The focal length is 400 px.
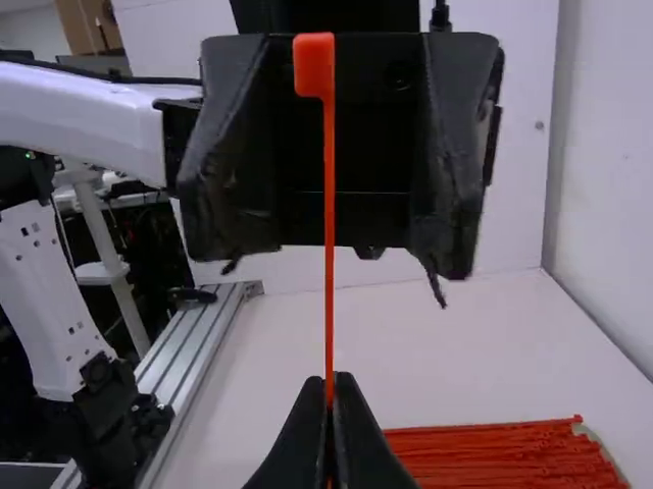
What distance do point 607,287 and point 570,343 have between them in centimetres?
12.2

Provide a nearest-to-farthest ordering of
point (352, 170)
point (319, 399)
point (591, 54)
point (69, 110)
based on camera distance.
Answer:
point (319, 399)
point (352, 170)
point (69, 110)
point (591, 54)

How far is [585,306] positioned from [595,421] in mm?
300

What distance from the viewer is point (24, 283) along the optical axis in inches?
13.58

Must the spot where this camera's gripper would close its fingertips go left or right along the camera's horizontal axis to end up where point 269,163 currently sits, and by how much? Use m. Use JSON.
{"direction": "left", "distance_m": 0.018}

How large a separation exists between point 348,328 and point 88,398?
45.1 centimetres

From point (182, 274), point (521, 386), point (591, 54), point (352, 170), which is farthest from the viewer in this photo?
point (182, 274)

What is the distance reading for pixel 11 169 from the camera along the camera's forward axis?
12.94 inches

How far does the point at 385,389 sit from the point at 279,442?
574 millimetres

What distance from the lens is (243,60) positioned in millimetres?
97

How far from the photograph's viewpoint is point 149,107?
0.735 ft

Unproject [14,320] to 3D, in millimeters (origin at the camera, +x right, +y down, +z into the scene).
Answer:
(-286, 65, 362)

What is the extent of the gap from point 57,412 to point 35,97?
30.8cm

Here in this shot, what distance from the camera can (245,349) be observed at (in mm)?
735

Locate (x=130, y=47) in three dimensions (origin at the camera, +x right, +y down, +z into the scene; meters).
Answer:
(-0.360, -0.369, 0.722)

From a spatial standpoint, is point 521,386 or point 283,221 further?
point 521,386

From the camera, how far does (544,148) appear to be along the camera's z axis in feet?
2.501

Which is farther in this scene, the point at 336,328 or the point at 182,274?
the point at 182,274

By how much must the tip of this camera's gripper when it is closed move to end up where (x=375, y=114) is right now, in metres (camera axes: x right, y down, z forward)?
(0.015, -0.078, 0.033)

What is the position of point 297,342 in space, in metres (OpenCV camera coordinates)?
(-0.056, 0.172, 0.735)

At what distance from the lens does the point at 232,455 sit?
529mm

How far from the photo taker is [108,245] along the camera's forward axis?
109.9cm

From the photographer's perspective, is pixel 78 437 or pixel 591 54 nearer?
pixel 78 437

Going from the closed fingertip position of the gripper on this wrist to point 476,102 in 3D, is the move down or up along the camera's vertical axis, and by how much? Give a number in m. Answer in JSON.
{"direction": "up", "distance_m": 0.065}

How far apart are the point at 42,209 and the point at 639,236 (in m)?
0.747

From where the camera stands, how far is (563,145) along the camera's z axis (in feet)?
2.494

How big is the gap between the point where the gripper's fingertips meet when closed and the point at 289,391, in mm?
566
